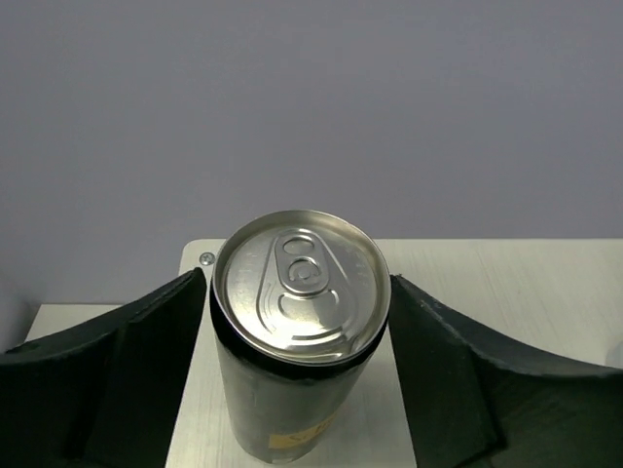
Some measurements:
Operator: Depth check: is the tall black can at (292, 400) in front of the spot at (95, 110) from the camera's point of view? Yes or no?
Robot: yes
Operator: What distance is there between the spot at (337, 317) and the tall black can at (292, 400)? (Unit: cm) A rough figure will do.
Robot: That's roughly 3 centimetres.
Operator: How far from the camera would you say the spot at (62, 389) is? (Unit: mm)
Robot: The camera is 65 millimetres from the spot at (62, 389).
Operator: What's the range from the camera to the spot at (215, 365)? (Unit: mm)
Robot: Maybe 242 millimetres.
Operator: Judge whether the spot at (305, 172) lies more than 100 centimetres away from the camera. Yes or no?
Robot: no
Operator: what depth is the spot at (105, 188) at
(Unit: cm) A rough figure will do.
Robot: 43 centimetres, roughly.
